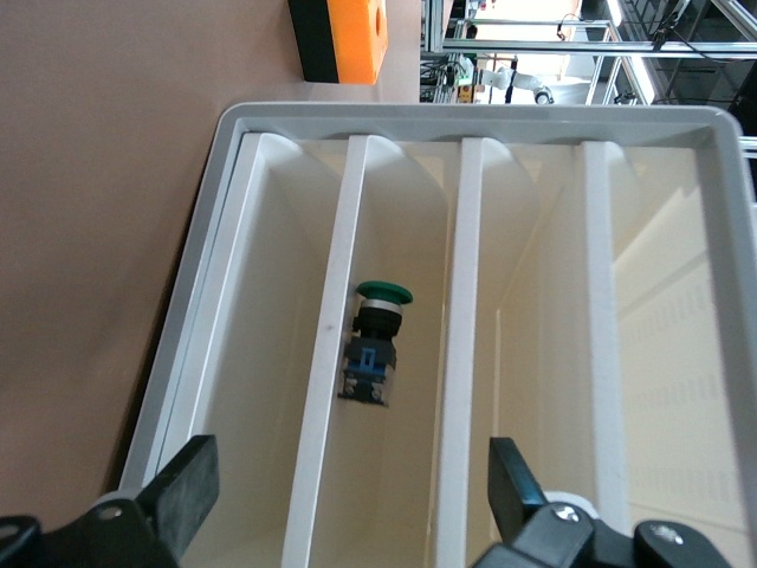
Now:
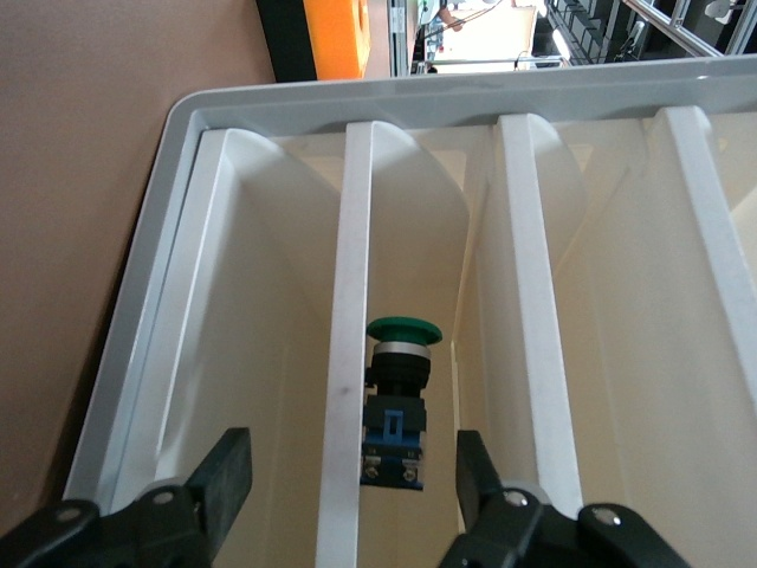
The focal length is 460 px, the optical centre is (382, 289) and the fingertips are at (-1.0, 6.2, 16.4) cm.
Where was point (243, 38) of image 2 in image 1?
[277, 46]
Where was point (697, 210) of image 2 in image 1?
[589, 223]
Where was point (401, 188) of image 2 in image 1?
[391, 184]
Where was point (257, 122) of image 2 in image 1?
[284, 128]
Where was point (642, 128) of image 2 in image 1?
[573, 153]
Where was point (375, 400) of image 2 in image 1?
[357, 340]
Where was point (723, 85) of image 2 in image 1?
[627, 128]
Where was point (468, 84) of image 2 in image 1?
[440, 112]
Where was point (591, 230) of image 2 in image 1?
[545, 223]
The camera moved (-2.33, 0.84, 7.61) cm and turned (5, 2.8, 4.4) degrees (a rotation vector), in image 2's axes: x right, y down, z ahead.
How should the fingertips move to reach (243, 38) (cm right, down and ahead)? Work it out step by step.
In image 1: (277, 46)
Lens distortion: small
Without the rotation = (277, 46) rotated by (-5, -2.8, -4.4) degrees = (241, 102)
Shift in y = 102 - 38 = 64 px
Pixels from centre = 102 - 289 = -187 px
Depth = (focal length · move down - pixels from centre · move ahead) / shift = (460 · 0.84 - (-187) · 7.61) / 64 = (386.4 - (-1423.07)) / 64 = 1809.47 / 64 = 28.3 cm
Right of the camera ≈ -8.7 cm
Down from the camera ≈ -15.6 cm
From the fingertips = (right, down, depth) - fingertips = (-8.7, -15.6, 28.3) - (-1.0, 6.2, 16.4) = (-7.7, -21.8, 11.9) cm
If I closed now, would that point be between the fingertips? no
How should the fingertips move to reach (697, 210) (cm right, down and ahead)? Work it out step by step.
In image 1: (589, 223)
Lens distortion: small
Without the rotation = (589, 223) rotated by (-5, -2.8, -4.4) degrees = (557, 250)
Shift in x = 557 - 697 = -140 px
Pixels from centre = 557 - 382 = 175 px
Depth = (focal length · move right - pixels from centre · move ahead) / shift = (460 · (-2.33) - 175 · 7.61) / (-140) = (-1071.8 - 1331.75) / (-140) = -2403.55 / (-140) = 17.2 cm
Right of the camera ≈ 12.0 cm
Down from the camera ≈ -3.0 cm
From the fingertips = (right, down, depth) - fingertips = (12.0, -3.0, 17.2) - (-1.0, 6.2, 16.4) = (13.0, -9.2, 0.8) cm
If I closed now, would that point be between the fingertips? no
